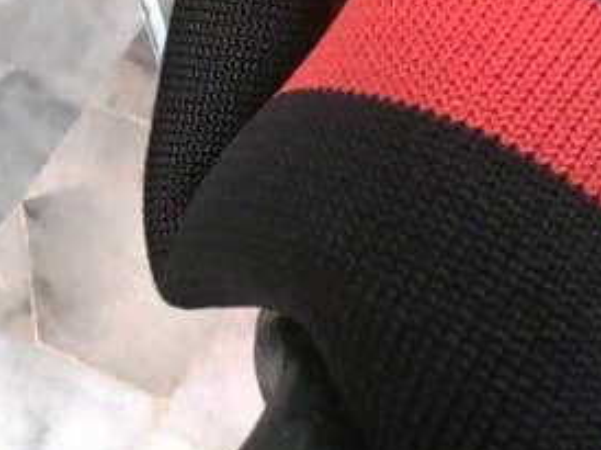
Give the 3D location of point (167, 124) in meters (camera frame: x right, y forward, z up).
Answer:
(-0.016, 0.107, 0.012)

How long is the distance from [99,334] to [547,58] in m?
0.870

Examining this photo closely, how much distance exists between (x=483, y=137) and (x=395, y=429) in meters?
0.020

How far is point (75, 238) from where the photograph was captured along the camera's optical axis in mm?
972

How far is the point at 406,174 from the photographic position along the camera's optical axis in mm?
60

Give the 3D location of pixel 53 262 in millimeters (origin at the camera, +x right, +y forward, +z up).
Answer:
(-259, 956, -41)

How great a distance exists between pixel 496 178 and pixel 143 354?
0.842 m

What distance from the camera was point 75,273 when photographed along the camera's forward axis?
3.095ft

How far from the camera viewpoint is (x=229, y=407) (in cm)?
82.6

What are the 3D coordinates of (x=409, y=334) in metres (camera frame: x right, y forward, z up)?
(0.007, 0.057, -0.007)

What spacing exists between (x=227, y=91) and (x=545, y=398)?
0.189 ft

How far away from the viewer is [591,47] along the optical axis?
0.199ft

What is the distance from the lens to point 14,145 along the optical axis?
1.072m

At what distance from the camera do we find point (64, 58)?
1158 millimetres

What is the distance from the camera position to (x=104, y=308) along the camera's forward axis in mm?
911

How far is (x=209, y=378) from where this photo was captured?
846 millimetres
